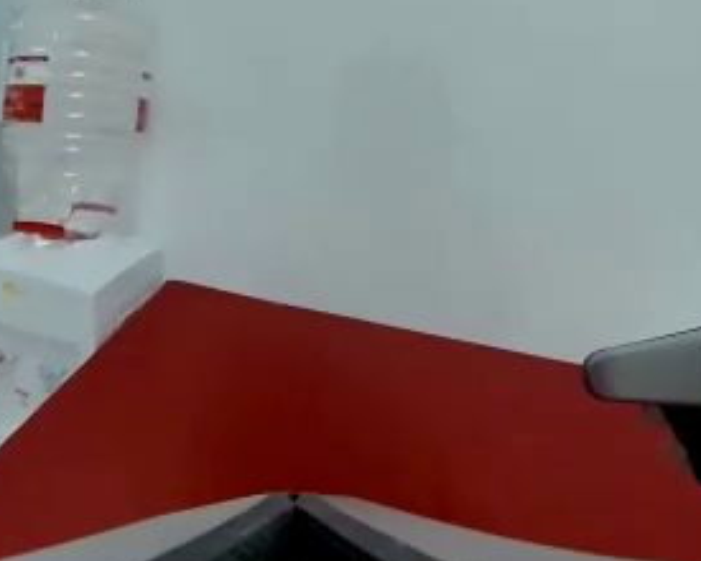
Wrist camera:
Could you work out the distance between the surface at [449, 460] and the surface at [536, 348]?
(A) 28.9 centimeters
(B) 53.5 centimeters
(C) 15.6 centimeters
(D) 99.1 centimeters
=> B
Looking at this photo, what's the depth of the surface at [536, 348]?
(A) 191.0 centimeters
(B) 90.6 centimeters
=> B
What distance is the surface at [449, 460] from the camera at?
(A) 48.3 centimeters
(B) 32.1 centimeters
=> A
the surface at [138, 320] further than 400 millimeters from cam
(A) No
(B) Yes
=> B
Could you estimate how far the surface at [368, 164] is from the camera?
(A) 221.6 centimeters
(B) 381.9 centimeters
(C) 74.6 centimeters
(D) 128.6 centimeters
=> C
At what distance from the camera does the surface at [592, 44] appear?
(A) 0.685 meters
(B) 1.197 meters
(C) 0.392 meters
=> A
